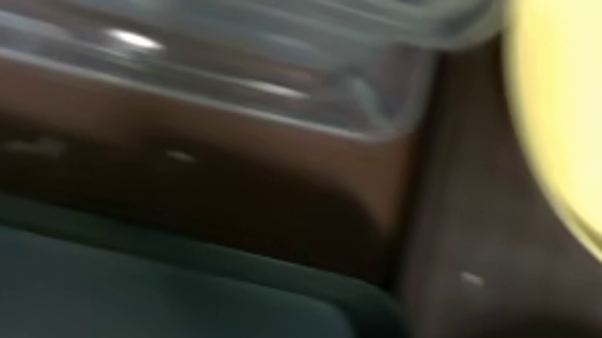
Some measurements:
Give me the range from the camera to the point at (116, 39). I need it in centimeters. I'd say 24.7 cm.
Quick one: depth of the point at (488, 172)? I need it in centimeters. Its depth is about 26.2 cm.
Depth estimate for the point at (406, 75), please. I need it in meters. Roughly 0.258 m from the viewpoint.
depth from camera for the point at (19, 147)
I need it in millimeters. Depth: 240 mm.
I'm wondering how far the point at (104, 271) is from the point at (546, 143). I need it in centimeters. It's about 15.5 cm.
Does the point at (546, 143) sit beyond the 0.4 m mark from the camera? No
